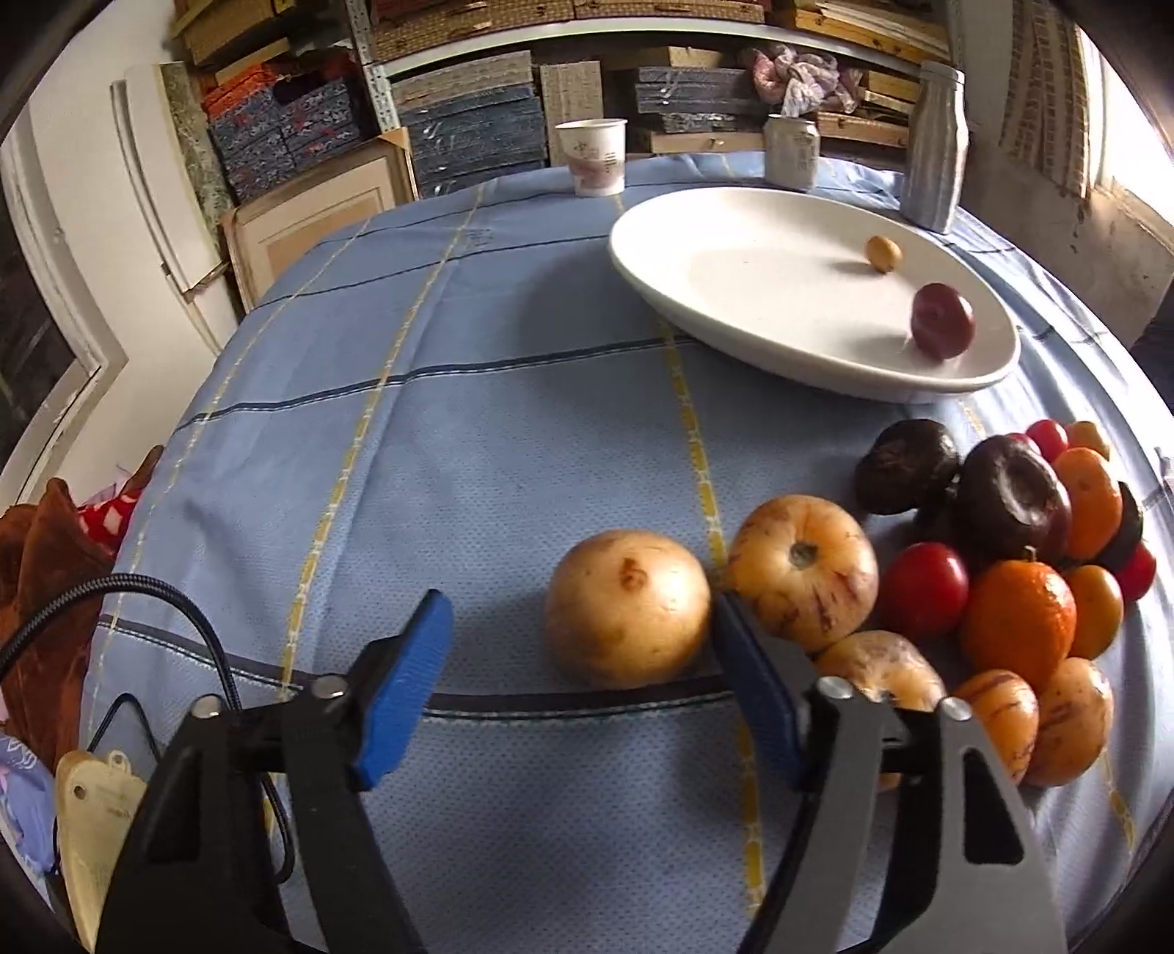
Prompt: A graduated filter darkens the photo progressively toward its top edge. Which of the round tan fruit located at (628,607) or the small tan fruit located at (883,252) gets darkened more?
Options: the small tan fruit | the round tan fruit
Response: the small tan fruit

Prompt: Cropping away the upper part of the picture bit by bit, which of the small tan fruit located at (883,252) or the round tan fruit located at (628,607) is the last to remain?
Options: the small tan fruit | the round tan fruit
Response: the round tan fruit

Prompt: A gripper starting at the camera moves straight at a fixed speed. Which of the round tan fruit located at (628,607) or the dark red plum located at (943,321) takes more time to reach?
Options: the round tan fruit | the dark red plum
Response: the dark red plum

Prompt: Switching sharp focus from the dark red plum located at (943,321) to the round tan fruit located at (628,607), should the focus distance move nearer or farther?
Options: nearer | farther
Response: nearer

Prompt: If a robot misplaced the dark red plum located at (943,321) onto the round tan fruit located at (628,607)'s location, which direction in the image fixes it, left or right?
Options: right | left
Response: right

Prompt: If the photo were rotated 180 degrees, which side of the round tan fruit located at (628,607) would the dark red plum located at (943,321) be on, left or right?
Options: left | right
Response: left

